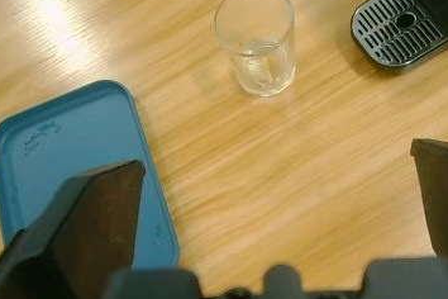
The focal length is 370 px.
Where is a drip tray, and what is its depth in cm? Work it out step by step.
Pixel: (394, 29)
Edges: (369, 1), (420, 59)
Apparent span = √((420 − 369)² + (59 − 1)²) = 77 px
Actual span ≈ 8.1 cm
Distance = focal length × actual span ÷ apparent span = 370 × 8.1 ÷ 77 = 38.9 cm
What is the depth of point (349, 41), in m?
0.409
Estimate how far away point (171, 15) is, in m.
0.440
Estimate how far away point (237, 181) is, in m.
0.385
